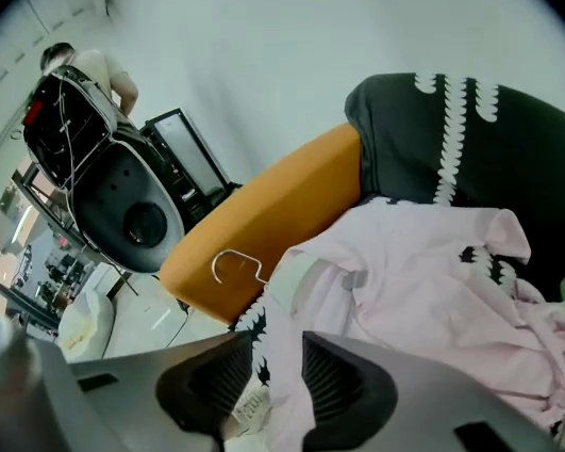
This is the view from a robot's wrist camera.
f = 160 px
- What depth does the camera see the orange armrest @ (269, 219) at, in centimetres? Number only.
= 28.4
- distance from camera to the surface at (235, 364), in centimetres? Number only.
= 6.8
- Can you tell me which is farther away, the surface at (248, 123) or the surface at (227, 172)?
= surface at (227, 172)
